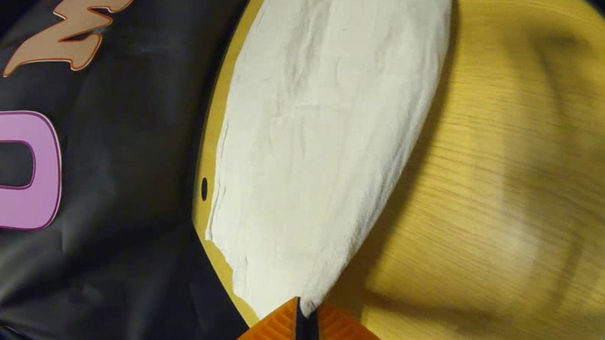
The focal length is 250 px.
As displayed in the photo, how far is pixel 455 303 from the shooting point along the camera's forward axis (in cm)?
8.4

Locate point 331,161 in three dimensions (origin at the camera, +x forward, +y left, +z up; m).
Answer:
(0.164, -0.020, 0.006)

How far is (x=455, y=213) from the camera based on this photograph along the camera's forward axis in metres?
0.095

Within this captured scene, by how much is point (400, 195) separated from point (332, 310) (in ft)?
0.257

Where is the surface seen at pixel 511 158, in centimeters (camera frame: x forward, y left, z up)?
(7.5, -8.8, 0.9)

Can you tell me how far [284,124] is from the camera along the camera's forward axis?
0.218 meters

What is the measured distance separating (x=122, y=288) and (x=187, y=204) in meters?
0.303

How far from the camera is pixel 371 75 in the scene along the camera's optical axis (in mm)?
141

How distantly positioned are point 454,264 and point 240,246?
25.3 centimetres

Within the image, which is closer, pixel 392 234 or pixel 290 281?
pixel 392 234

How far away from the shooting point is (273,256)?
0.697 feet

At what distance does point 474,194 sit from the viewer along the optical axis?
3.50 inches

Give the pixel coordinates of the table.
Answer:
(526,168)

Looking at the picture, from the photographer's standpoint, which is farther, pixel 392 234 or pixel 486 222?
pixel 392 234

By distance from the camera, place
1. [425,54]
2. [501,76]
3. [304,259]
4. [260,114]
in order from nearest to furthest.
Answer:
[501,76], [425,54], [304,259], [260,114]

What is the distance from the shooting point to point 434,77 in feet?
0.341

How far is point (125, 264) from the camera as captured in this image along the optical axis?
42.2 cm

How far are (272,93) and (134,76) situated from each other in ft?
1.255
